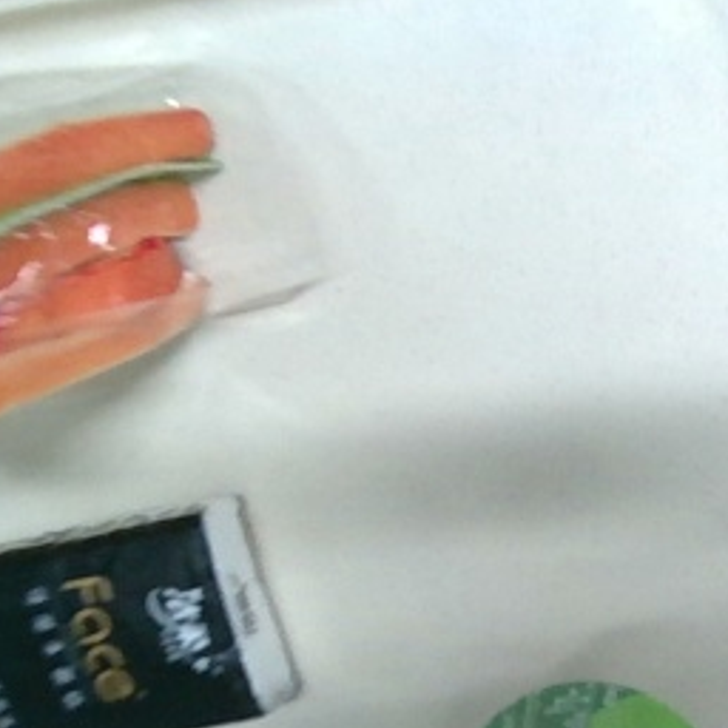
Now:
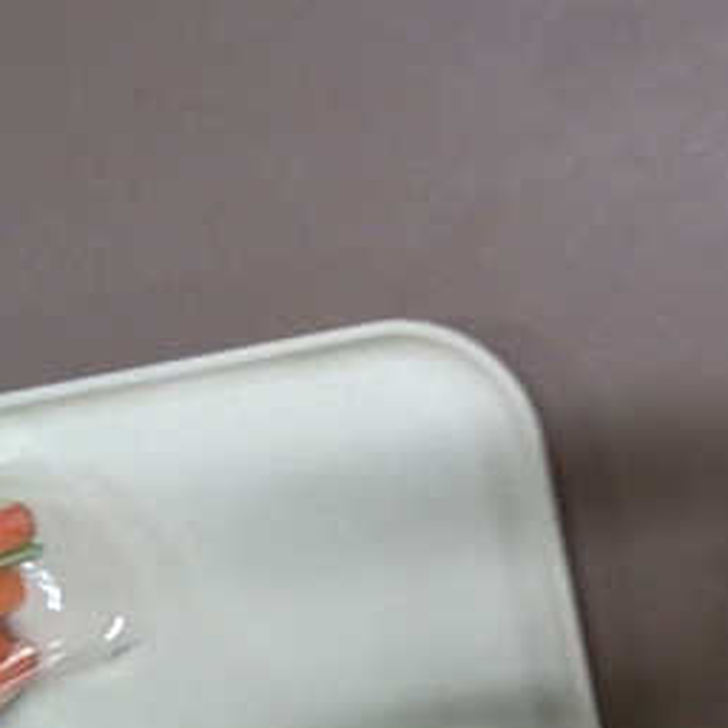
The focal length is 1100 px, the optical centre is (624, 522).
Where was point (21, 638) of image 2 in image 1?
[191, 268]
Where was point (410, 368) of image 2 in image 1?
out of view
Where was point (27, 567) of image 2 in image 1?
[201, 184]
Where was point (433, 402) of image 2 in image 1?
[676, 3]
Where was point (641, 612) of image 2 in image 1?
out of view
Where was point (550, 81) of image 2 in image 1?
out of view
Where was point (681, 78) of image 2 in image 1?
out of view
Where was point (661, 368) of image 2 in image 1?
out of view
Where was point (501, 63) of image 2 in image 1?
out of view
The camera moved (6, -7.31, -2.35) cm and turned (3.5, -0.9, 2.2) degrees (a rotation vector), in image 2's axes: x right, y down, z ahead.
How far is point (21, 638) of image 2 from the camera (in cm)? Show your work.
In image 1: (191, 268)
Lens distortion: small
With the camera's turn undone = (191, 268) rotated by (-3.5, 0.9, -2.2) degrees = (208, 355)
Disparity in y = 355 − 638 = -283 px
Pixels from centre = 355 − 522 = -167 px
Depth = (focal length × move down − pixels from centre × move ahead) / disparity = (1100 × (-7.31) − (-167) × (-2.35)) / (-283) = (-8041 − 392.45) / (-283) = -8433.45 / (-283) = 29.8 cm
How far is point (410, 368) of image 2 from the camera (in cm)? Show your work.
In image 1: out of view, so can't triangulate
Depth ≈ 27.8 cm
